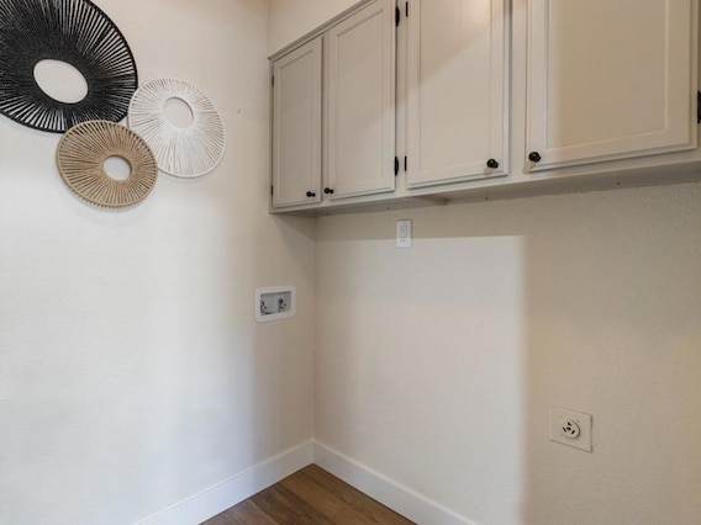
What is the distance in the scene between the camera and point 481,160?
121 cm

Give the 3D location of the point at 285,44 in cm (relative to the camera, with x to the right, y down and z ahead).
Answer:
(-32, -108, 183)

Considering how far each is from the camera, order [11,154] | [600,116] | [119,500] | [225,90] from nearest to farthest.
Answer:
[600,116] → [11,154] → [119,500] → [225,90]

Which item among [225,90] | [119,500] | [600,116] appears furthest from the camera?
[225,90]

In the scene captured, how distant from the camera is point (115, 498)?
56.2 inches

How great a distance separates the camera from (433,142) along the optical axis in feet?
4.34

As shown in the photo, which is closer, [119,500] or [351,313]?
[119,500]

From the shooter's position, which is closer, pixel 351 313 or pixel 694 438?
pixel 694 438

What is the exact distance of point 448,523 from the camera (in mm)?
1589

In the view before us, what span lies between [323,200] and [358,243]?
0.33 metres

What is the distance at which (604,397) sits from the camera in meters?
1.25

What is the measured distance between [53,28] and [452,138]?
56.6 inches

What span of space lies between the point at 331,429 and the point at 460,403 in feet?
2.77

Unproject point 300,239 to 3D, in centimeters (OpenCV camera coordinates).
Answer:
(-28, -13, 208)

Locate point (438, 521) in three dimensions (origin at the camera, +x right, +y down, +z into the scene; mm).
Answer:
(377, 1117, 1616)

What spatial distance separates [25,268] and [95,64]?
0.78 meters

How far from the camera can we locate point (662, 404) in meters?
1.16

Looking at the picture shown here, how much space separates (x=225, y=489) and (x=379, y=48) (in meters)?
2.09

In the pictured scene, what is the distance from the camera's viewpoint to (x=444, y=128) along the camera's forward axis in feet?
4.24

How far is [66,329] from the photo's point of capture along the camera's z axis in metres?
1.31

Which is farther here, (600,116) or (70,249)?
(70,249)

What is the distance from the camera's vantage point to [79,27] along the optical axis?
1307mm

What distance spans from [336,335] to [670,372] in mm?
1367
